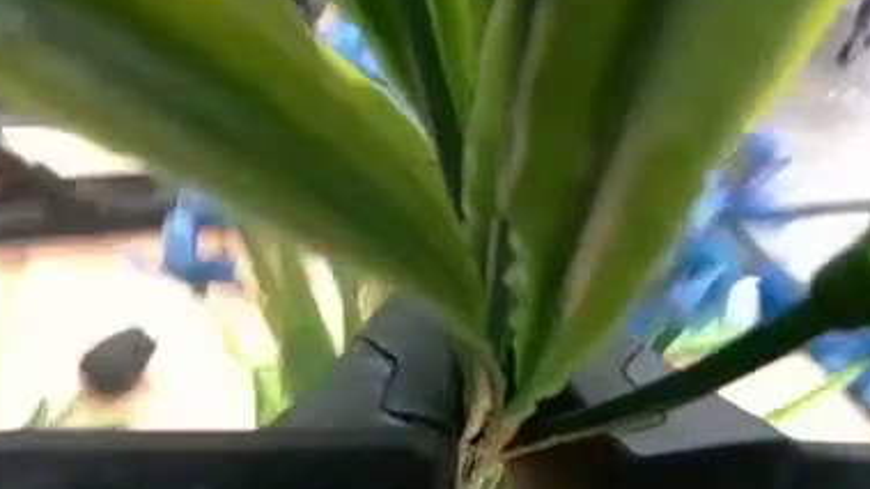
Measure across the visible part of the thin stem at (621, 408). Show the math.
True span ≈ 3.4 cm
Edge pixels: (513, 456), (822, 320)
Span in pixels = √((822 - 513)² + (456 - 320)²) = 338 px
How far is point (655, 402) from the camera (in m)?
0.062
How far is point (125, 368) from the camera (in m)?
0.453
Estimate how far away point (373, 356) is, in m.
0.070
